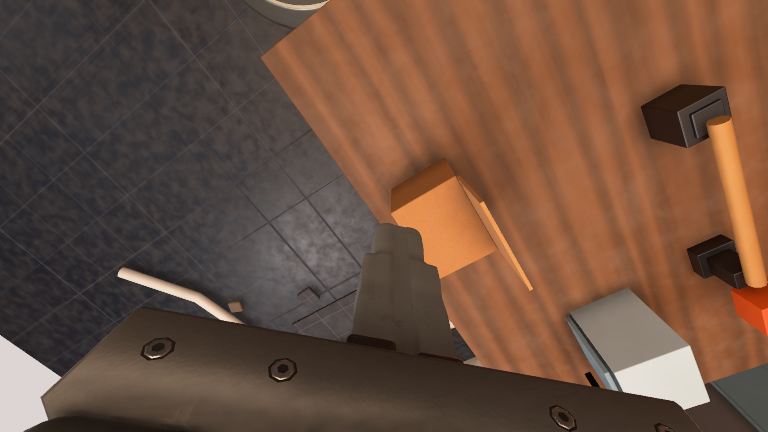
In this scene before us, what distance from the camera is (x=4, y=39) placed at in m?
1.181

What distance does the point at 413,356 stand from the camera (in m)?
0.064

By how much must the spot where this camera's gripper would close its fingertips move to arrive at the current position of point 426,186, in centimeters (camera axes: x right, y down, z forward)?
(5.3, -5.4, 29.2)

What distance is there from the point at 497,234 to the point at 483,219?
0.065m

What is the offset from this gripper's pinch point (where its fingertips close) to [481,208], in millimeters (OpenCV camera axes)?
(97, -21, 187)

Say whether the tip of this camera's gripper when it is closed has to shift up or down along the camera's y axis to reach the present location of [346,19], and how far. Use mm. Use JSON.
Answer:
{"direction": "up", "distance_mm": 277}

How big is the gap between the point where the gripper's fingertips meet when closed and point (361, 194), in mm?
389

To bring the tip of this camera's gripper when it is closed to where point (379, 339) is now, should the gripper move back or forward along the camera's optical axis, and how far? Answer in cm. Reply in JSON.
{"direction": "back", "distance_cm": 7.4}

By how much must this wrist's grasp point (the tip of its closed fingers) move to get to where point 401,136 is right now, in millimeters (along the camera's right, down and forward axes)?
(22, -135, 343)

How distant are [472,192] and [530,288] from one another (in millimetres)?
128

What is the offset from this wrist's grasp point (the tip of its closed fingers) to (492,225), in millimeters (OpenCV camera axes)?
(106, -3, 181)

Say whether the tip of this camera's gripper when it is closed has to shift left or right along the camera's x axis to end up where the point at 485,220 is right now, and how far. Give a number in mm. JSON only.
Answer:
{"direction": "right", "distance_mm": 114}

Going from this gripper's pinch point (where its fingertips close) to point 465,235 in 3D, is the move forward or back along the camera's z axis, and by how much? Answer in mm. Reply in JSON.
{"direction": "forward", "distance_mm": 298}

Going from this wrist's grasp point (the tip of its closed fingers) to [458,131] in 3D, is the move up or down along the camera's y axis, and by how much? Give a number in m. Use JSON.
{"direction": "up", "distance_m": 0.141}

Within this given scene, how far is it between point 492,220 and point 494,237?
7.9 cm

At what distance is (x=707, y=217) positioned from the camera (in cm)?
53.6

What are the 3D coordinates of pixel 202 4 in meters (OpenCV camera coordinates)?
(-0.628, -0.732, 1.118)

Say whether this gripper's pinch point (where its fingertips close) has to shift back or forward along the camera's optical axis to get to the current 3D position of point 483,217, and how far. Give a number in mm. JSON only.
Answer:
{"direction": "forward", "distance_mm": 231}

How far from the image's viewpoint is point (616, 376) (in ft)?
1.635

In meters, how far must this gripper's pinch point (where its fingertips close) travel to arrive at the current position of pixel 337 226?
1.323
